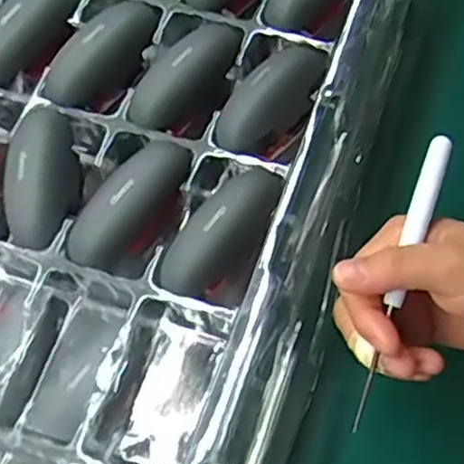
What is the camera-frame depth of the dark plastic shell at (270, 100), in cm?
32.7
